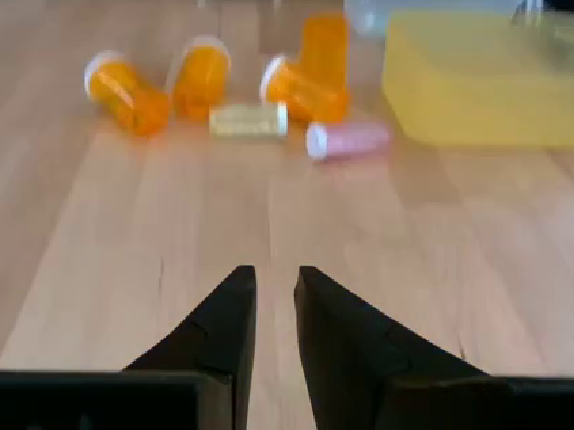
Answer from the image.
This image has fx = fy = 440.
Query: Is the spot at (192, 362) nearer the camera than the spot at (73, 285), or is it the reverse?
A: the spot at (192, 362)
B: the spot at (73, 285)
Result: A
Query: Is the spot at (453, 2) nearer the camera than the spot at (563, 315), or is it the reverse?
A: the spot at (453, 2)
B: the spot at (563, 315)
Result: B
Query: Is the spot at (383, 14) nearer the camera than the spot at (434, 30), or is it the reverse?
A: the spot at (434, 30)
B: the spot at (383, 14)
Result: A
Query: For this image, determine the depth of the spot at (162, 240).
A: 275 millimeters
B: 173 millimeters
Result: A
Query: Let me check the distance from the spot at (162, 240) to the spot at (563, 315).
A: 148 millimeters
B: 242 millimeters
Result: B
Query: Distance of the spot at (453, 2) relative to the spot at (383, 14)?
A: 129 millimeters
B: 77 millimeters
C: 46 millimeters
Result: B
